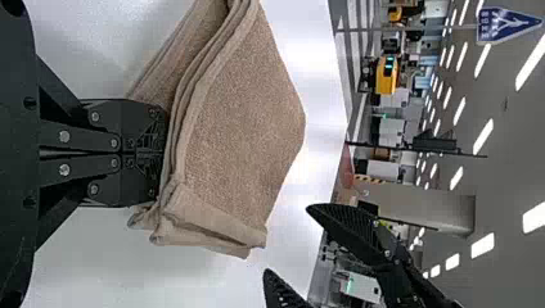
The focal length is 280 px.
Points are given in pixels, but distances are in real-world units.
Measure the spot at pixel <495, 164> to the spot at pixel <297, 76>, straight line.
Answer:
Approximately 5.25 m
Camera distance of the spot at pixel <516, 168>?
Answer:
Approximately 3.82 m
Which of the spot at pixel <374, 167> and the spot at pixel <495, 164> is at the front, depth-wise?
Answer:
The spot at pixel <495, 164>
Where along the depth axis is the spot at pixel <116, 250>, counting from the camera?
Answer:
Approximately 0.19 m
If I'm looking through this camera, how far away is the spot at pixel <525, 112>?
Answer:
Approximately 3.80 m
